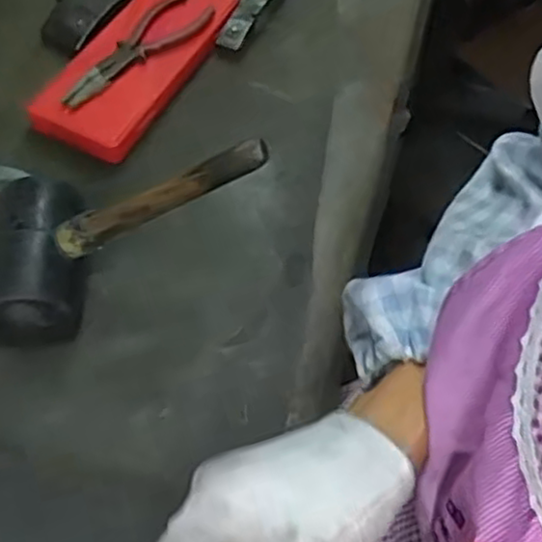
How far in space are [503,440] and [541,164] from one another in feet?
0.68

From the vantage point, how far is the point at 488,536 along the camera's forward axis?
25.0 cm

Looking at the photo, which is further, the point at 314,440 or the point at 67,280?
the point at 67,280

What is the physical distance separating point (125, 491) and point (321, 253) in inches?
9.71

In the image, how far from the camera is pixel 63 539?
461mm

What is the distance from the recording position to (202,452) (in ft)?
1.67

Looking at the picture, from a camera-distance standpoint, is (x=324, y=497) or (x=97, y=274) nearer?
(x=324, y=497)

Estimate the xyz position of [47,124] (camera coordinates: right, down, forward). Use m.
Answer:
(-0.205, -0.134, 0.635)

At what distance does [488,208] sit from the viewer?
0.42 meters

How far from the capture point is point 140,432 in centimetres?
50.6

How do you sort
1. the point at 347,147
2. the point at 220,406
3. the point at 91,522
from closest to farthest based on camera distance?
the point at 91,522 < the point at 220,406 < the point at 347,147

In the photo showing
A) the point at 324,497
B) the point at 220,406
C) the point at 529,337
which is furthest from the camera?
the point at 220,406

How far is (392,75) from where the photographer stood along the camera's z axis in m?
0.78

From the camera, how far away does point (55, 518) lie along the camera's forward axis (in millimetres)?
465

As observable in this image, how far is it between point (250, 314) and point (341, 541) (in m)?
0.31

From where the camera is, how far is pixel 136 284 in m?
0.57

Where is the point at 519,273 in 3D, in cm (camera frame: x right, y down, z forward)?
(9.1, 0.0, 26.3)

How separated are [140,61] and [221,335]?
0.29 m

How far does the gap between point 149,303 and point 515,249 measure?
0.36 metres

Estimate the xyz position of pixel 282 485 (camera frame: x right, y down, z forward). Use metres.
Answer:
(0.004, 0.082, 0.282)

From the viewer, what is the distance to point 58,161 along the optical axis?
0.65 meters

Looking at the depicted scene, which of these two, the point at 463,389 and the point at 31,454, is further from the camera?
the point at 31,454

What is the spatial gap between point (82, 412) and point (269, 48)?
1.435ft
